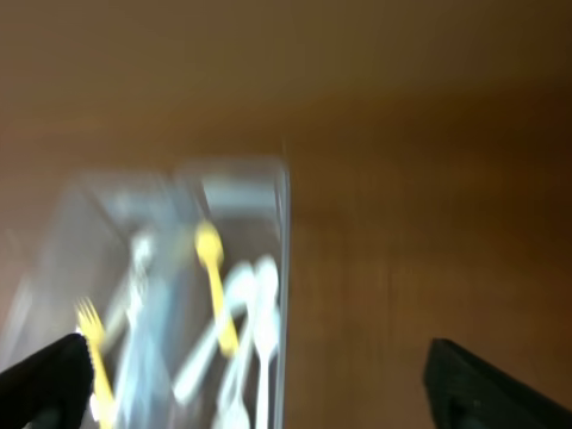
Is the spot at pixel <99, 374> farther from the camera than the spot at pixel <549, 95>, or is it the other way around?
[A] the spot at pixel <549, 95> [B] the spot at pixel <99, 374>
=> [A]
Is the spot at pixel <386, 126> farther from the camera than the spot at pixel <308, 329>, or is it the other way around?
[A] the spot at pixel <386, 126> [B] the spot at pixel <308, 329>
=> [A]
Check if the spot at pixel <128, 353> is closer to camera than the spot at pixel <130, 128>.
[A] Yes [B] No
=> [A]
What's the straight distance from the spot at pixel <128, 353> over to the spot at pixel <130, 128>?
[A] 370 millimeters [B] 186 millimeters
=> [A]
